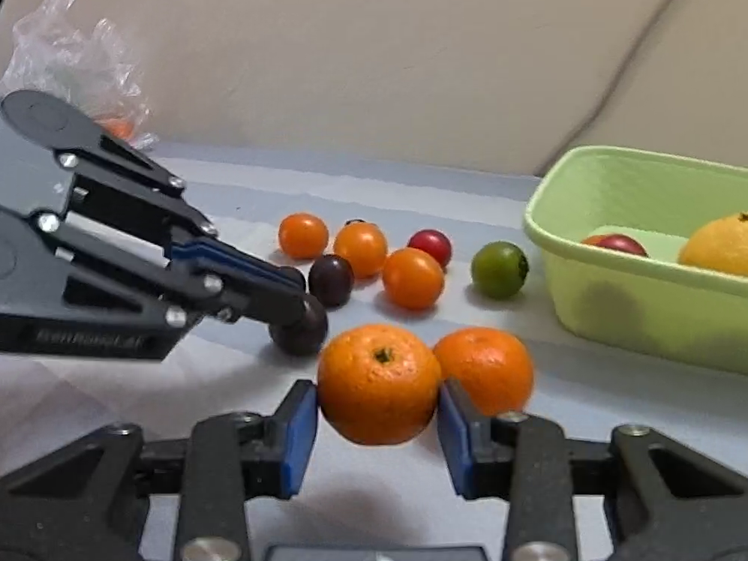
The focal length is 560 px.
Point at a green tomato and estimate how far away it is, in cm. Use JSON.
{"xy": [499, 269], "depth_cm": 28.2}
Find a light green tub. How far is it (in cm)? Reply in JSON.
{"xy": [689, 326], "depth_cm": 21.4}
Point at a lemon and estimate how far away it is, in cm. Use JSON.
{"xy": [740, 250], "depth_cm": 20.8}
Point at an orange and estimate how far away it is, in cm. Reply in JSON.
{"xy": [378, 394], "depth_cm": 13.6}
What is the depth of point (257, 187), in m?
0.477
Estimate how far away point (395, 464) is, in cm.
19.6
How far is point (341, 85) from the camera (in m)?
0.539
